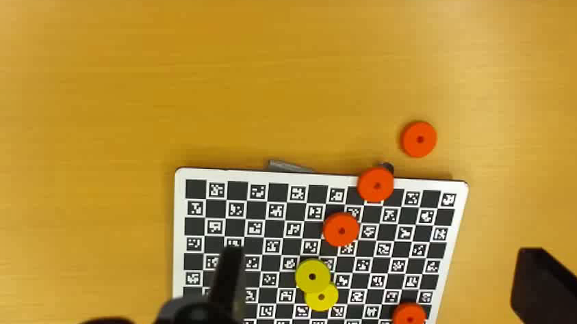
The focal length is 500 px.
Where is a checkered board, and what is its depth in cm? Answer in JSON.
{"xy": [259, 210], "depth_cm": 50.2}
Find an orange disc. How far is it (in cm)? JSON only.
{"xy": [419, 133], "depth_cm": 50.8}
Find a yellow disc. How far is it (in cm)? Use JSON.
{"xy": [313, 273], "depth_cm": 53.0}
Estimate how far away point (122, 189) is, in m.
0.50
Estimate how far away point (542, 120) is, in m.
0.53
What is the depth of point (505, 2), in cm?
48.7
